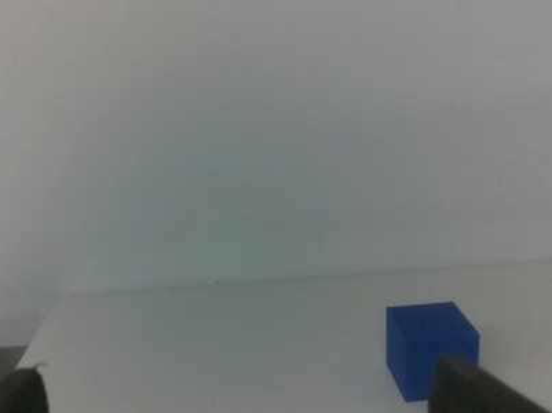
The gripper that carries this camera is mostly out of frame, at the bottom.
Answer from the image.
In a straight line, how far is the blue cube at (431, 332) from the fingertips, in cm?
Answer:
35.2
